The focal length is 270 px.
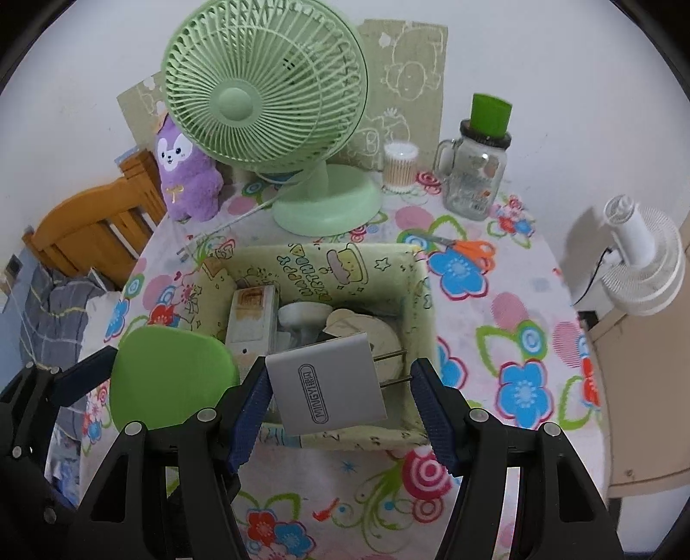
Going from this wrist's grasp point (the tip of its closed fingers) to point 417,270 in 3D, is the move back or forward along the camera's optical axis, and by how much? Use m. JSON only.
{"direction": "forward", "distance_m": 0.074}

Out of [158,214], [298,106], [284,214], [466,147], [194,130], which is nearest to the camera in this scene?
[298,106]

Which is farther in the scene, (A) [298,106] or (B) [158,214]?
(B) [158,214]

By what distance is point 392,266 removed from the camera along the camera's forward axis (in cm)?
22.6

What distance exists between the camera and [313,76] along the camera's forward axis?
151 mm

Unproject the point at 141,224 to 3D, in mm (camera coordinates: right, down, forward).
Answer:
(-526, -184, 526)

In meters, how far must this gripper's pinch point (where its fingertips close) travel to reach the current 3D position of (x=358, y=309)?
0.149

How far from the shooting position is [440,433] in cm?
7.6

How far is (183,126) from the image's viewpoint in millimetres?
214

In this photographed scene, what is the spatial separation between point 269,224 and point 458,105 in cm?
37.4

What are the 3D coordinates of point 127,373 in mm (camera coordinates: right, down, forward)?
(-119, 43, 106)

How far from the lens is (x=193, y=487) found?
44 millimetres

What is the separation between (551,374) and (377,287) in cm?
22.9

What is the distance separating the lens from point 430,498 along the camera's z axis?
179mm

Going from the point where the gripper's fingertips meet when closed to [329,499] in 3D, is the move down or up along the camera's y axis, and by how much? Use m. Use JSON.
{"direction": "down", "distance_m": 0.148}

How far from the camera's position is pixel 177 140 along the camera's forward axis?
31.6 cm

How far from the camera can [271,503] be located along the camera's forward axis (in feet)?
0.609

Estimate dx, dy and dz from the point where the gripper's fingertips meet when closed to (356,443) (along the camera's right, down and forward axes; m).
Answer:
(0.006, 0.048, 0.004)

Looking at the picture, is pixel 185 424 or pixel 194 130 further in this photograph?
pixel 194 130

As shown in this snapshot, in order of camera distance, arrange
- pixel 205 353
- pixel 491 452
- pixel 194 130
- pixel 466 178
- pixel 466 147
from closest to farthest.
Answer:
pixel 491 452 < pixel 205 353 < pixel 194 130 < pixel 466 147 < pixel 466 178

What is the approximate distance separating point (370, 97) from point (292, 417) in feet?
1.449

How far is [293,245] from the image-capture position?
0.724 ft

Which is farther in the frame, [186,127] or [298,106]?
[186,127]

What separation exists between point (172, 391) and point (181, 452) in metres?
0.062

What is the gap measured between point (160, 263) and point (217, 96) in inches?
12.28

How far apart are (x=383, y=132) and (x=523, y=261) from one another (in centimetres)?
30.8

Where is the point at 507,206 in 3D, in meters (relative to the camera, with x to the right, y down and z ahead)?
(0.284, -0.154, 0.378)
